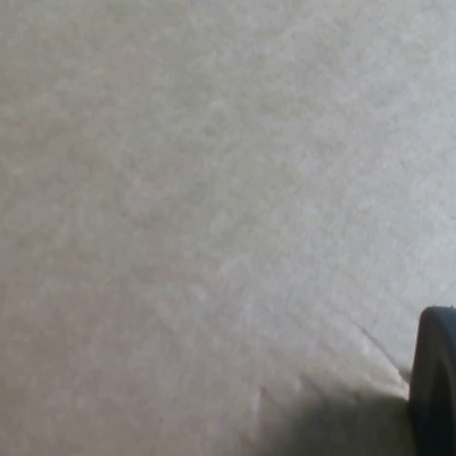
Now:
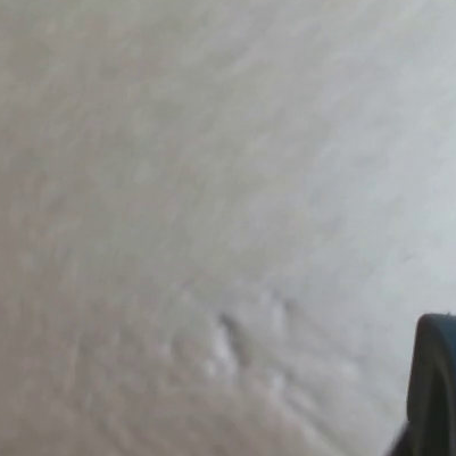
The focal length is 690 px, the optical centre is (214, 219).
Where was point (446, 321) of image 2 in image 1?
on the gripper
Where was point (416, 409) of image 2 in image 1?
on the gripper
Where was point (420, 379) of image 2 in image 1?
on the gripper
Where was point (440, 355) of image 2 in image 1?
on the gripper
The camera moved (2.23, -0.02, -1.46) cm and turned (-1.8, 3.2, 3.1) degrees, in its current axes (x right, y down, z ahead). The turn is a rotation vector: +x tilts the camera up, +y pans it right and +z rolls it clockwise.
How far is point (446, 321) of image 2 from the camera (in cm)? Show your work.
Same point in image 1: it moves with the camera, so can't triangulate
Depth ≈ 11.3 cm
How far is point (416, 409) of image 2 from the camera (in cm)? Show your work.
Same point in image 1: it moves with the camera, so can't triangulate
Depth ≈ 11.5 cm
